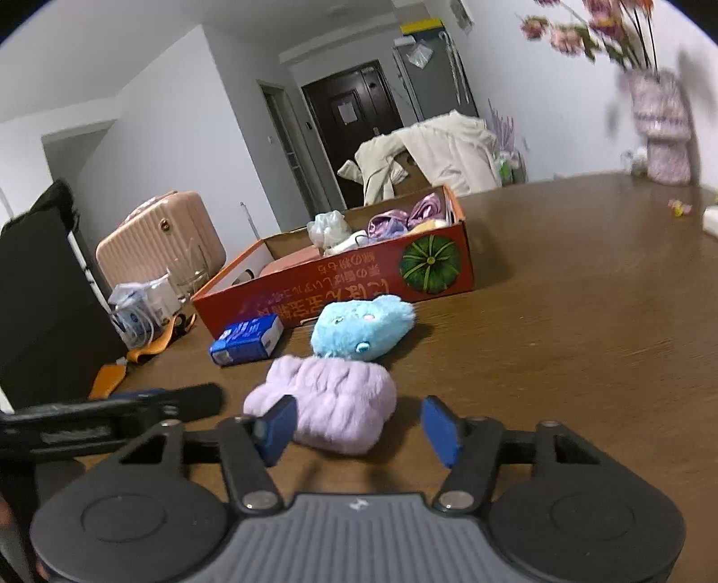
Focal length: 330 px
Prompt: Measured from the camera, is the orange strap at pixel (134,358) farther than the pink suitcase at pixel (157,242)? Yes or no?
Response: no

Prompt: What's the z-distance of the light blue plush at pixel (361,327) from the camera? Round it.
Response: 25 centimeters

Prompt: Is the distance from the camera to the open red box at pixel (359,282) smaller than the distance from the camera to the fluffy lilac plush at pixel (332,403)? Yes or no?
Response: no

